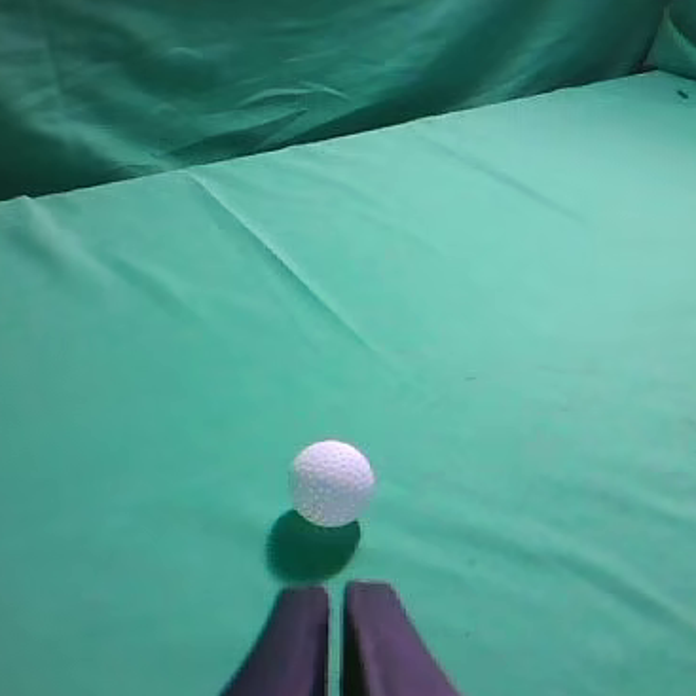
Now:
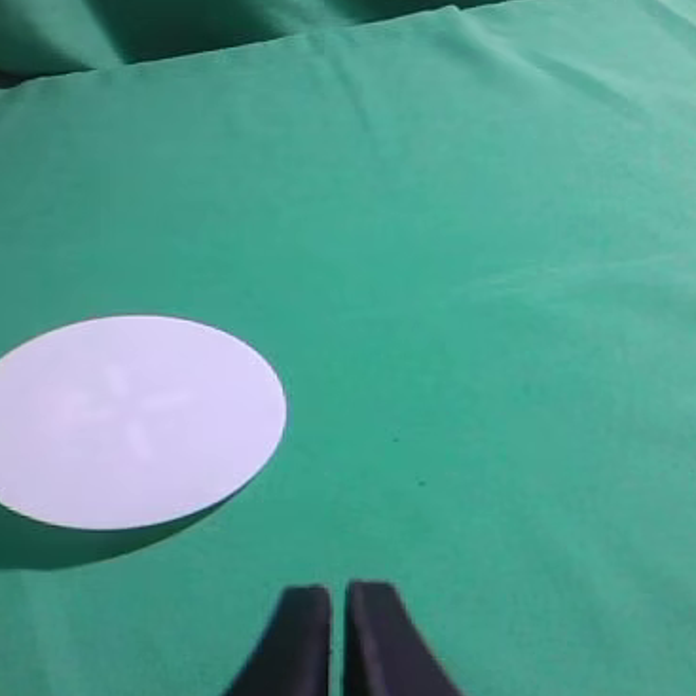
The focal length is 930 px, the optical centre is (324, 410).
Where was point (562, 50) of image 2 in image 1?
[127, 247]
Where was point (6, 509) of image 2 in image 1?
out of view
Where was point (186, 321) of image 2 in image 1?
out of view
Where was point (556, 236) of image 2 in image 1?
[123, 457]
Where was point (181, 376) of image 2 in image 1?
out of view
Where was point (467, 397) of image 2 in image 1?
[43, 649]
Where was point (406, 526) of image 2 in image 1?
out of view
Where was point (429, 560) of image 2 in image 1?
out of view
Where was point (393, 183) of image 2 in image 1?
out of view
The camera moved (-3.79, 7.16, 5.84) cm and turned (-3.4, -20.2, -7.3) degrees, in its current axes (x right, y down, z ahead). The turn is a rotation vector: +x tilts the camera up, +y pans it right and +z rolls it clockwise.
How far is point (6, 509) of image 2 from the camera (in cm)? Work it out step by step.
Same point in image 1: out of view, so can't triangulate
Estimated depth ≈ 32.3 cm
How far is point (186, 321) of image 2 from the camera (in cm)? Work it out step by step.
Same point in image 1: out of view, so can't triangulate
Estimated depth ≈ 38.8 cm
